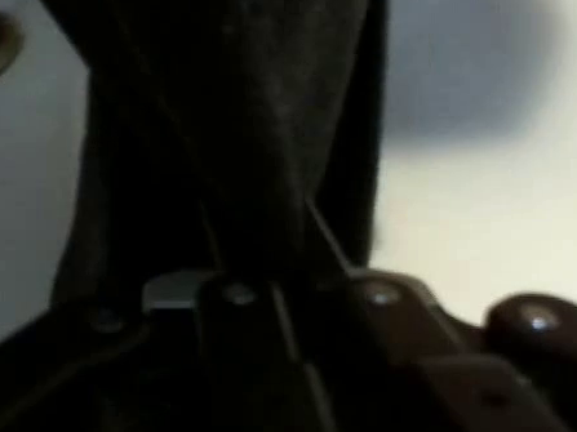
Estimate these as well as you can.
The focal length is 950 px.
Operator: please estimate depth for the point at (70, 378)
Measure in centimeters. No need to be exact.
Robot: 11 centimeters from the camera.
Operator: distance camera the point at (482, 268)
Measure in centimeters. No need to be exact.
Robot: The camera is 34 centimeters from the point at (482, 268).
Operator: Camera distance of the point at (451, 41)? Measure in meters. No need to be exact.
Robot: Its depth is about 0.41 meters.
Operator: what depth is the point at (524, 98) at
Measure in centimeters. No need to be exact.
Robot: The camera is 38 centimeters from the point at (524, 98).
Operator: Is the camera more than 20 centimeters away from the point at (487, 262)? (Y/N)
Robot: Y
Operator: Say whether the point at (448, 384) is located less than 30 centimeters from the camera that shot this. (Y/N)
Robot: Y
